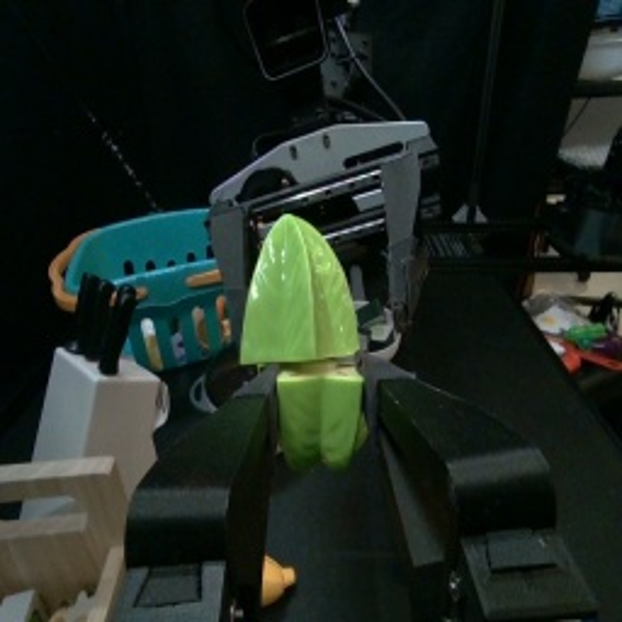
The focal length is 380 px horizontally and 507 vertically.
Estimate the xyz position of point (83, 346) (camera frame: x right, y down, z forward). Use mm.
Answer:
(-183, 20, 302)

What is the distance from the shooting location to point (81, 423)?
0.284m

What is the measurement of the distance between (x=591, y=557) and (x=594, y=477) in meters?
0.078

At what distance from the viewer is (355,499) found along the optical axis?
1.216 feet

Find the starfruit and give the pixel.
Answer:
(302, 341)

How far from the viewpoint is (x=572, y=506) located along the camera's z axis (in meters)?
0.358

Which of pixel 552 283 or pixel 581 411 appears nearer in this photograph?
pixel 581 411

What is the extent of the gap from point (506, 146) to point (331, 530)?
25.41 inches

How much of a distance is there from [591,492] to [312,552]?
276 mm

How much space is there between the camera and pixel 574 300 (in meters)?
0.910

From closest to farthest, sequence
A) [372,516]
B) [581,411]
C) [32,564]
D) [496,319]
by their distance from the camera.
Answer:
[32,564] → [372,516] → [581,411] → [496,319]

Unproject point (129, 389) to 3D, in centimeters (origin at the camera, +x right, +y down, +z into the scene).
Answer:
(-14.6, 4.6, 30.5)

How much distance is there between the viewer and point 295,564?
0.328m

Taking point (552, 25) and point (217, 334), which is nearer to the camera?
point (217, 334)

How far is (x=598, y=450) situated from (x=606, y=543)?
0.305 feet

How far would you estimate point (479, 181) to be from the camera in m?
0.736

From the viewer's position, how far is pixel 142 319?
0.442 metres

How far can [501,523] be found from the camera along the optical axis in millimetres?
71
